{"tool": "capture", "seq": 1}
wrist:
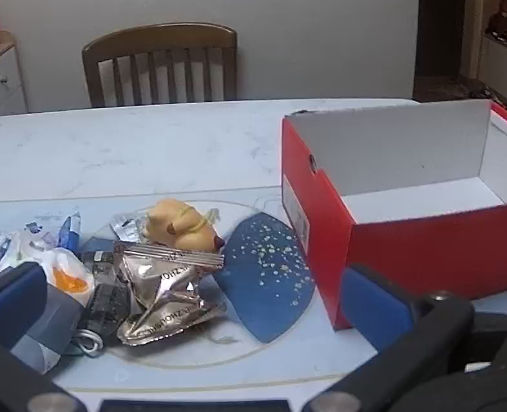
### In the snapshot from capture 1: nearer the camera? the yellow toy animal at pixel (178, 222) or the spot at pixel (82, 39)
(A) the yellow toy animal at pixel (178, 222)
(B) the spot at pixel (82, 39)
A

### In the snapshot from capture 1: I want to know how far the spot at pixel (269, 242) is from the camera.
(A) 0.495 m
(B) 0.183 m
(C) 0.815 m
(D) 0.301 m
A

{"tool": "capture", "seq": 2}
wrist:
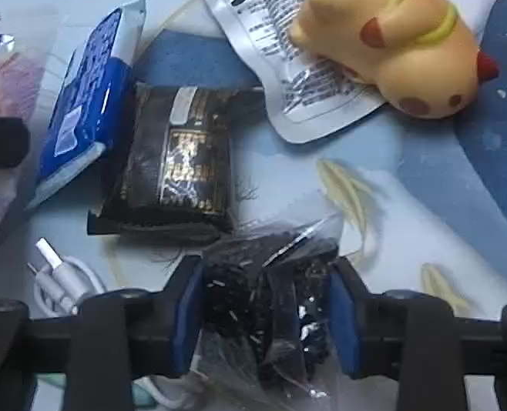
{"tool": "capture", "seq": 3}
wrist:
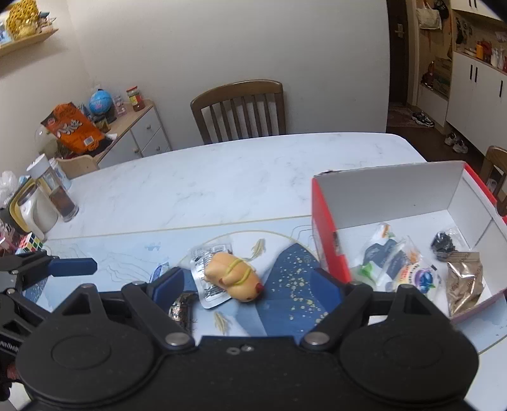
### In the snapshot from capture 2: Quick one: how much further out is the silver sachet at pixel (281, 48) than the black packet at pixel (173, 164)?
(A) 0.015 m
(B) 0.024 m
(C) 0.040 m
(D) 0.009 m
C

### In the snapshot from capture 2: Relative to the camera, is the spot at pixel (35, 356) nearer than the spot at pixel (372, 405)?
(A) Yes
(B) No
A

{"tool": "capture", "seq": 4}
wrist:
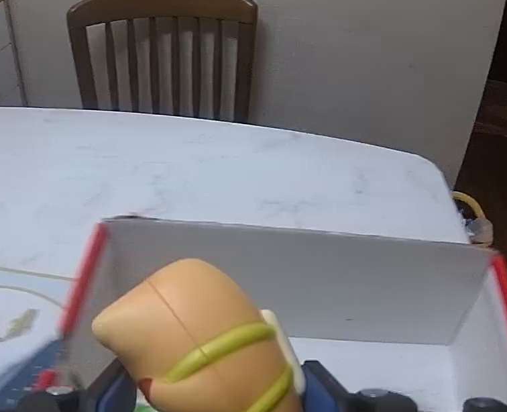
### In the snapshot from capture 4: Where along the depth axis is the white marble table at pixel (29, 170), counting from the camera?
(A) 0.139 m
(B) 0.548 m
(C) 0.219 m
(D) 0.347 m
B

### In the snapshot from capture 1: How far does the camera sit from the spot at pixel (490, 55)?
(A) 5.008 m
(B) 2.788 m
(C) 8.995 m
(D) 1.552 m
B

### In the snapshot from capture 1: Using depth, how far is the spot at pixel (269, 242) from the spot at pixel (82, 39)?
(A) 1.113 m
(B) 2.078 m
A

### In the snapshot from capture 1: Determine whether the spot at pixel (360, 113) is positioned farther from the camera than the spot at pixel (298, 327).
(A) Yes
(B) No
A

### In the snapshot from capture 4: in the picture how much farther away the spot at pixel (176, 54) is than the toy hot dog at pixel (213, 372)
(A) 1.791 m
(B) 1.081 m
B

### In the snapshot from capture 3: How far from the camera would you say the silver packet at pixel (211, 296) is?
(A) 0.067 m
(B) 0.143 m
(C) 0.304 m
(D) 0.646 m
C

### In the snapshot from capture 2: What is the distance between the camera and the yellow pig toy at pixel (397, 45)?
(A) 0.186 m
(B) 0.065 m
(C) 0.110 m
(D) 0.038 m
A

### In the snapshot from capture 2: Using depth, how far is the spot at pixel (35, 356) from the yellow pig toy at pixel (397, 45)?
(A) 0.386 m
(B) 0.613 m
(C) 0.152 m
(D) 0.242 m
C

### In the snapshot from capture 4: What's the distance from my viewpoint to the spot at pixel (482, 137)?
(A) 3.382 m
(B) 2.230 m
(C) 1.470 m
B

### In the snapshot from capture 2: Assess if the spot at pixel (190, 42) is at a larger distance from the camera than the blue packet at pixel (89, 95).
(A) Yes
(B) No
A

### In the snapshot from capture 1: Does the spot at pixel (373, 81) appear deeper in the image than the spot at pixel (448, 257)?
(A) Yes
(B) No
A

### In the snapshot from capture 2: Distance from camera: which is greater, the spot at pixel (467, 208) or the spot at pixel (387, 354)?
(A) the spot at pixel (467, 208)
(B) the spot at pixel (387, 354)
A

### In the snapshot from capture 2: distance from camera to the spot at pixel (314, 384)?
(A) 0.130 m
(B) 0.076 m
A

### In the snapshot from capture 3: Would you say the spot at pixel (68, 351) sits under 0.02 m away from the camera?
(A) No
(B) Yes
A

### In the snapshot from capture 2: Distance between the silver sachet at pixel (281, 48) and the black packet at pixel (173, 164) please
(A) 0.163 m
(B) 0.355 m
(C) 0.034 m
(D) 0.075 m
D

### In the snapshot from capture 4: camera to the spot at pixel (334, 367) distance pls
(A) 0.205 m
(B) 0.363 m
B

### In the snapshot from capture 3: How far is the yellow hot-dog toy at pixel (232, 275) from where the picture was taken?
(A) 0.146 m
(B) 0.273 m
B

